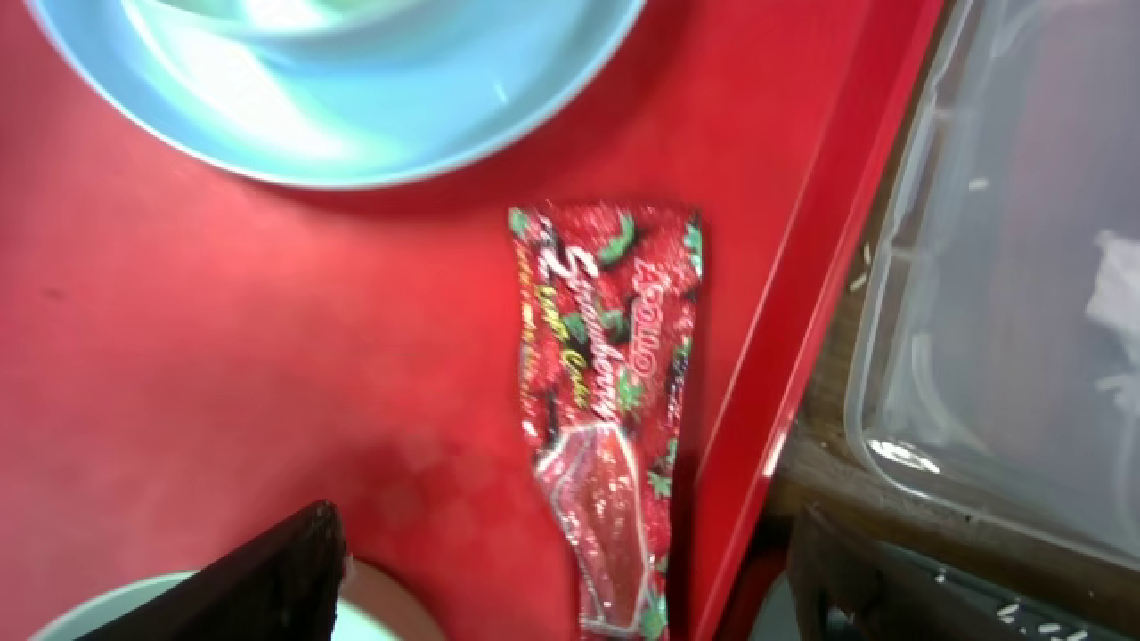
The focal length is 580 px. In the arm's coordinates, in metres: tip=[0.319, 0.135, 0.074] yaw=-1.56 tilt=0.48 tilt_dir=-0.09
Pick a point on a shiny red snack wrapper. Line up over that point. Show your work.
Shiny red snack wrapper: pixel (602, 410)
Where the gripper would land: (551, 450)
Offset right in the image ≈ 0.016 m
Offset up in the image ≈ 0.011 m
Image right, in the arm's axes = (cos(yaw), sin(yaw)) = (cos(-1.56), sin(-1.56)) = (0.011, -1.000)
Image up, in the arm's axes = (-sin(yaw), cos(yaw)) = (1.000, 0.011)
Move = offset right × image right + offset up × image up = 0.016 × (0.011, -1.000) + 0.011 × (1.000, 0.011) = (0.011, -0.016) m
New position = tip + move = (0.319, 0.135) + (0.011, -0.016) = (0.330, 0.119) m
Distance to move = √(0.011² + (-0.016)²) = 0.019 m
Lined up to begin with (within 0.02 m)? 0.019 < 0.02, so yes
